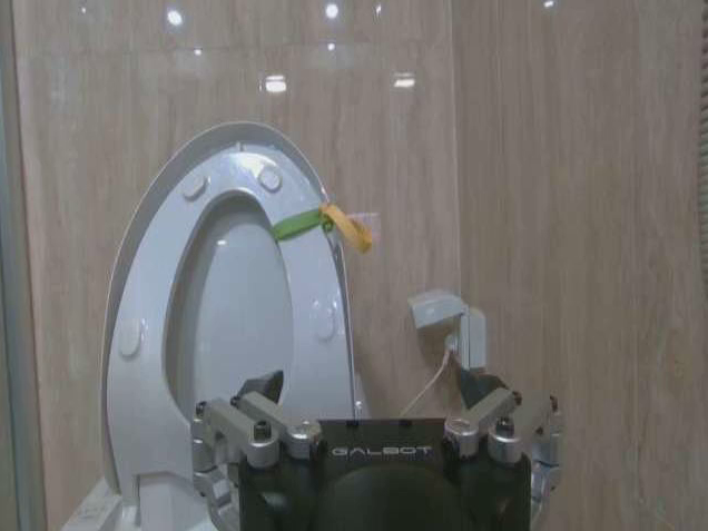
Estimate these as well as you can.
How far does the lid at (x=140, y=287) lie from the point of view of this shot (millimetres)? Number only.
579

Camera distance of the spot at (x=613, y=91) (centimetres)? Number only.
38.6

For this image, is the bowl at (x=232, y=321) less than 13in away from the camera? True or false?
False.

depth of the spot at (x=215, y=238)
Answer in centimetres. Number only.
63.9

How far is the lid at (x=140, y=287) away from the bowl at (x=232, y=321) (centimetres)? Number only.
14.8

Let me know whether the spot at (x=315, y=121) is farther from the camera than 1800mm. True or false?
False.

